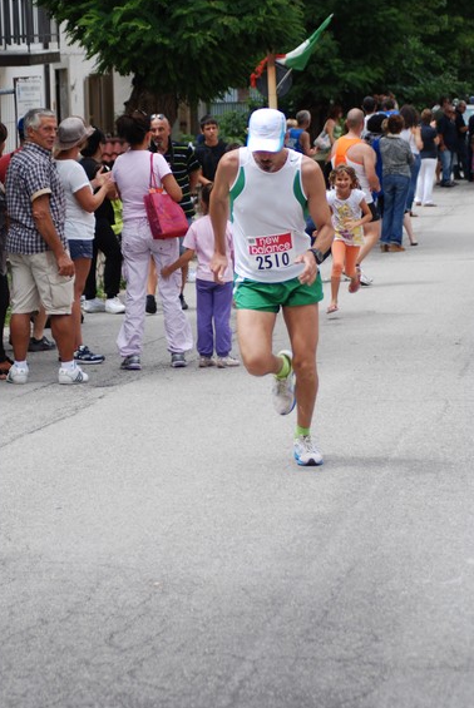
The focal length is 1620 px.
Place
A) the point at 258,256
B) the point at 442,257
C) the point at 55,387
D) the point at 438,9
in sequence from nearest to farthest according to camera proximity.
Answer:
the point at 258,256, the point at 55,387, the point at 442,257, the point at 438,9

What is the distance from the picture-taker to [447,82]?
37584mm

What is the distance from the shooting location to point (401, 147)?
66.8ft

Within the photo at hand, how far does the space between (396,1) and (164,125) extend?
1953 centimetres

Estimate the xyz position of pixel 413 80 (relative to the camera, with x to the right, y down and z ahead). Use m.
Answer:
(3.97, -6.16, 36.43)

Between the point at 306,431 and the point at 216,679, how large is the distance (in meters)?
3.16

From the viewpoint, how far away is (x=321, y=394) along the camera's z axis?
10259 millimetres

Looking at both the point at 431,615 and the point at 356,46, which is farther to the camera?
the point at 356,46

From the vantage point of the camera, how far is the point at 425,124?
29838mm

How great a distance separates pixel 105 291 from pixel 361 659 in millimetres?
10217

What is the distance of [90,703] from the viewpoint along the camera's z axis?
484 cm

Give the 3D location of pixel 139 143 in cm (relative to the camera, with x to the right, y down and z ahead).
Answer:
(-68, -147, 1129)

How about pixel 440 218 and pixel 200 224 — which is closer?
pixel 200 224

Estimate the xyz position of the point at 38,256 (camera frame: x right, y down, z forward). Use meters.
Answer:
(-1.33, -0.66, 10.84)

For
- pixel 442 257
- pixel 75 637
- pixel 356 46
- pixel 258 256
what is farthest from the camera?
pixel 356 46

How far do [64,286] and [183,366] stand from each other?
1.25 m

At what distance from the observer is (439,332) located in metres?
13.0

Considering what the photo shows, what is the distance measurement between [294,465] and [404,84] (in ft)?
95.6

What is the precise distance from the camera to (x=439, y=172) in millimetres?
35371

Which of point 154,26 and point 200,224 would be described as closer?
point 200,224

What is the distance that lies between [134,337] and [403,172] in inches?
376

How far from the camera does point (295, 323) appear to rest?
314 inches

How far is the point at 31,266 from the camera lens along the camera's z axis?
35.8 ft
